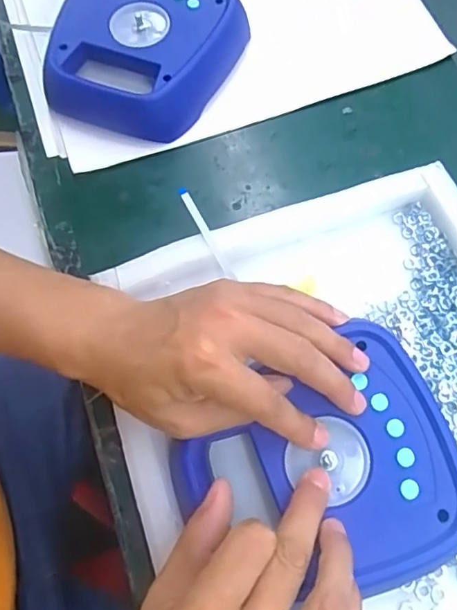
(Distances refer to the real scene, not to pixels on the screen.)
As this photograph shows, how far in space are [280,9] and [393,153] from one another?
1.275ft

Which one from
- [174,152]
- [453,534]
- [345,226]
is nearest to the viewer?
[453,534]

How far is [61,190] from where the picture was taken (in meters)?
0.480

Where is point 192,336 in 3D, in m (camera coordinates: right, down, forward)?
(-0.018, 0.016, 0.310)

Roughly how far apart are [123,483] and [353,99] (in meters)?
0.370

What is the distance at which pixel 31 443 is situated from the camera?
2.094 ft

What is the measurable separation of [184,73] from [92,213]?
144 millimetres

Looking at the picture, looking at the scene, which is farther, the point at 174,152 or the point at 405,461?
the point at 174,152

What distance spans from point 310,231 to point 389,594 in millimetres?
255

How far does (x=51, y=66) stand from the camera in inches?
18.51

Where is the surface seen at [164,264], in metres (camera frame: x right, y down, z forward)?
(-0.045, -0.032, 0.406)

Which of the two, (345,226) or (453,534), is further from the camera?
(345,226)

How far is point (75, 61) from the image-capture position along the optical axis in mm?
472

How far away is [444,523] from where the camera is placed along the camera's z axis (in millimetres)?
317

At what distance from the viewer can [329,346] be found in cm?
33.5

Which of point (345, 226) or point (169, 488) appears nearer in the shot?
point (169, 488)

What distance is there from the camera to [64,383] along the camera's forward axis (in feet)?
2.069

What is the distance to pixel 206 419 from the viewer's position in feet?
1.068

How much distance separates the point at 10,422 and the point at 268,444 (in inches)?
15.32

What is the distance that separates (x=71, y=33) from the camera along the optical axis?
0.471 metres

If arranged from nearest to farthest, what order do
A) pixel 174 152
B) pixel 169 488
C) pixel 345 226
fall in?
pixel 169 488, pixel 345 226, pixel 174 152

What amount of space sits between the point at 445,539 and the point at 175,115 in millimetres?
387

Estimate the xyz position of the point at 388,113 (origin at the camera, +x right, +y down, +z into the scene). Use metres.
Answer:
(0.147, -0.177, 0.462)
